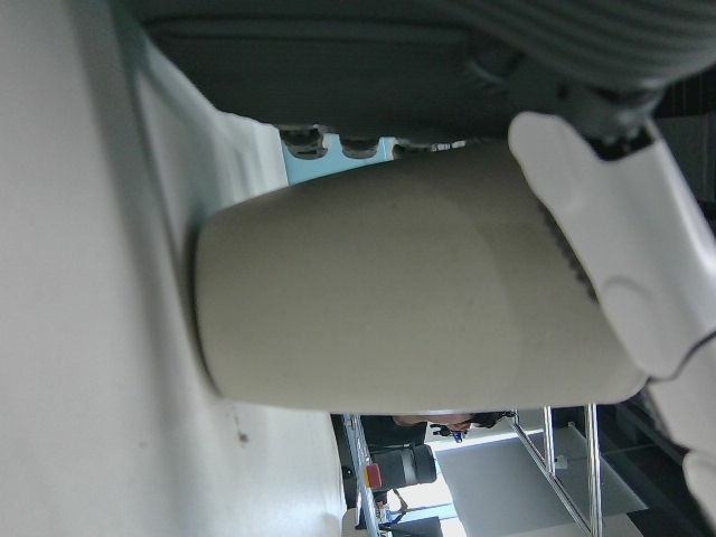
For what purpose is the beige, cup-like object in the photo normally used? Such an object is normally used for holding a beverage to drink.
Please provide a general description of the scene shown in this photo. A smooth, beige, tapered object lies beside a dark gripper with pale, segmented parts, above a white surface. In the background, there are metal frames and various pieces of equipment in an indoor space.
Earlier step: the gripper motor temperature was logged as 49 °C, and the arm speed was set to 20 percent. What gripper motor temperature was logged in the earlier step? It was 49 °C.
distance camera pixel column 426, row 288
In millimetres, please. Around 108 millimetres.
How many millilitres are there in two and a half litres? There are 2,500 millilitres in two and a half litres.
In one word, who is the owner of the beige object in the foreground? Unknown.
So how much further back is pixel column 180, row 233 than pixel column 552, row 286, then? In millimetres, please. Around 23 millimetres.
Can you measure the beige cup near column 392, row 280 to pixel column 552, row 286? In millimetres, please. Around 32 millimetres.
